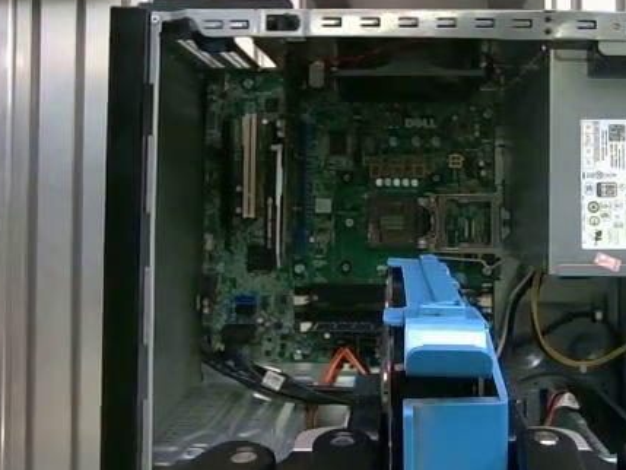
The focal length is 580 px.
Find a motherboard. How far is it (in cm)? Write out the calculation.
Location: (327, 186)
Endpoints: (206, 209), (505, 219)
Size in pixels = √((505 − 206)² + (219 − 209)²) = 299 px
Real size ≈ 24.6 cm
Depth = focal length × real size / size in pixels = 580 × 24.6 / 299 = 47.7 cm
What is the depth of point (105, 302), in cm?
32.6
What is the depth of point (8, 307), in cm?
50.1
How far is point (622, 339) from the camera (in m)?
0.481
